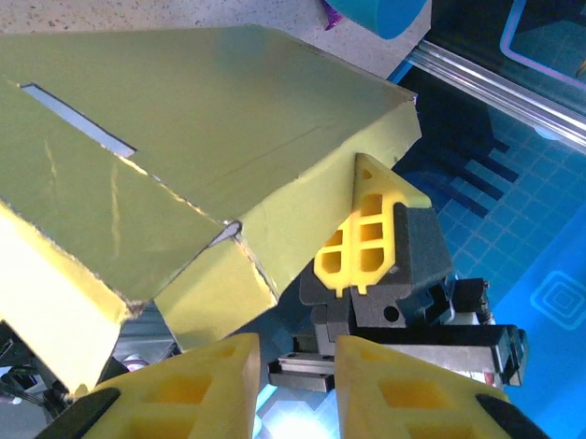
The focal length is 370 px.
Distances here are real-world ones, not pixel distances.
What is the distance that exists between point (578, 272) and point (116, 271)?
0.724 meters

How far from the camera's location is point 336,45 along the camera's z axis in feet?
1.752

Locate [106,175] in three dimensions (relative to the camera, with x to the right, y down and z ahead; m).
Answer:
(-0.057, -0.013, 0.109)

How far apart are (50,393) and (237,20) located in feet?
1.551

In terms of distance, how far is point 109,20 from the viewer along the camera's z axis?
0.294 metres

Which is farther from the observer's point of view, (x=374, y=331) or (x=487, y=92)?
(x=487, y=92)

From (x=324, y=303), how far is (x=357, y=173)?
0.059 m

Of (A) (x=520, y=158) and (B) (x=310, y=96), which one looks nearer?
(B) (x=310, y=96)

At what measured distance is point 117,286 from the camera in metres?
0.085

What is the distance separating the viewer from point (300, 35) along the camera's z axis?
46.5 cm

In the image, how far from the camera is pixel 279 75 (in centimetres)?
20.2

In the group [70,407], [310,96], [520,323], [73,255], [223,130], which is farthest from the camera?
[520,323]

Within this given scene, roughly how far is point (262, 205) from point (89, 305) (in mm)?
54

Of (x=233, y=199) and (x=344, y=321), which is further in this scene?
(x=344, y=321)

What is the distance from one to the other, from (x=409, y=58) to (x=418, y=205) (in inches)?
28.58

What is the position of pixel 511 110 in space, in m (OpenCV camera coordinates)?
(0.413, -0.205, 0.681)

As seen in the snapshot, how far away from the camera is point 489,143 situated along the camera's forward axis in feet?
2.265

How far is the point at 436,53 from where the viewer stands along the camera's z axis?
29.00 inches

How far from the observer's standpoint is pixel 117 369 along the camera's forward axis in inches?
17.55

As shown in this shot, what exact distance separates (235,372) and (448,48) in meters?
0.822

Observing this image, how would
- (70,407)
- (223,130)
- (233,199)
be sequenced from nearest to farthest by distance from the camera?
(70,407) → (233,199) → (223,130)

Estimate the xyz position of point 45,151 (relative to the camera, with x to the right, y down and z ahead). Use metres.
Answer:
(-0.077, -0.021, 0.111)

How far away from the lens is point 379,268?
0.141m
